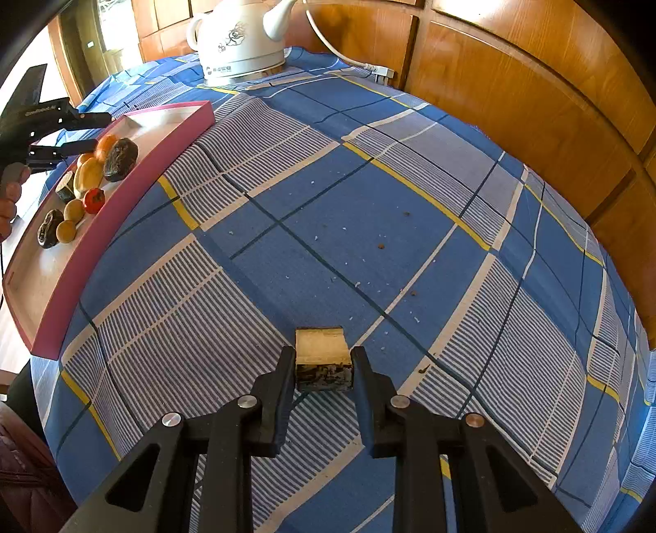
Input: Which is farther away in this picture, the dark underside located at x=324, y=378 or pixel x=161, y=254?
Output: Pixel x=161, y=254.
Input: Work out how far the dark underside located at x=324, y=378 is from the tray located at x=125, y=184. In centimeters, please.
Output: 20.9 centimeters.
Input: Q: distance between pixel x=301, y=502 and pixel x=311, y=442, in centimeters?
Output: 3.8 centimeters.
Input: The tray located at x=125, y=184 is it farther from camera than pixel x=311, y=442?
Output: Yes.
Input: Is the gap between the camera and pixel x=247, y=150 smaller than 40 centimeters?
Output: Yes.
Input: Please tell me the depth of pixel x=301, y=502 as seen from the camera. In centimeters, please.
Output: 9.8 centimeters.
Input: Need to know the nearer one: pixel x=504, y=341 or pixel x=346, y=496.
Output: Pixel x=346, y=496.
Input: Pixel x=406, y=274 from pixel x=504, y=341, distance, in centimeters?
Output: 9.1 centimeters.
